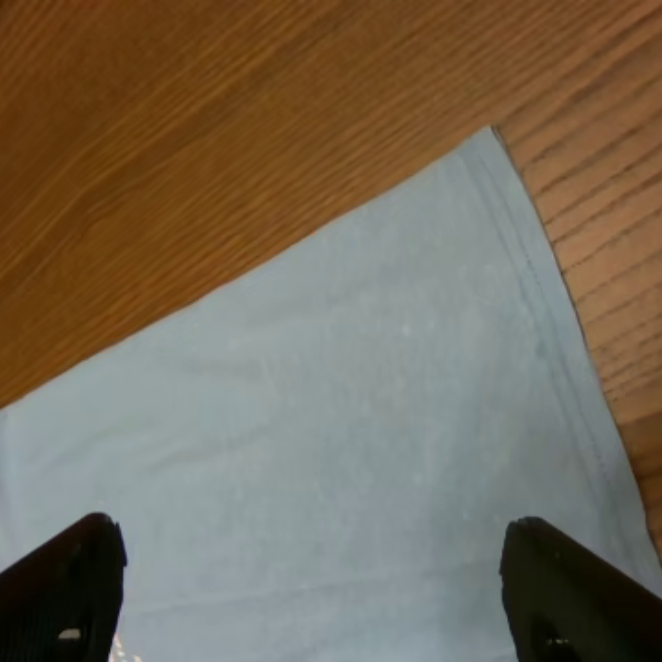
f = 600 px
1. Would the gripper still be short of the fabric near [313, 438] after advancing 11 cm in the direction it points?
yes
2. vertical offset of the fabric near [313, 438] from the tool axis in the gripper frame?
down by 8.2 cm
